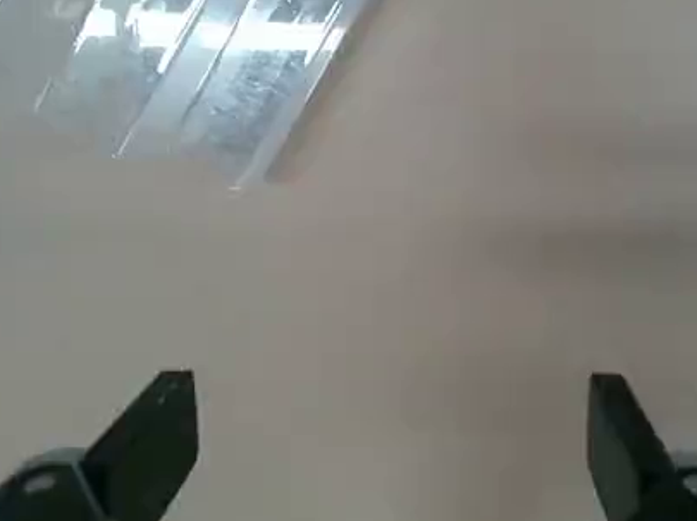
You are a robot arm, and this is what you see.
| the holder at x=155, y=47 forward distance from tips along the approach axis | 31.6 centimeters |
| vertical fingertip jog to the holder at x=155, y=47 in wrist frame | 9.5 centimeters up |
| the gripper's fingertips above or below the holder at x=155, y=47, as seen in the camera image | below |
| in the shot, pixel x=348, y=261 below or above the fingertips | above |
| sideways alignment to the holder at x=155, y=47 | 18.8 centimeters to the left |
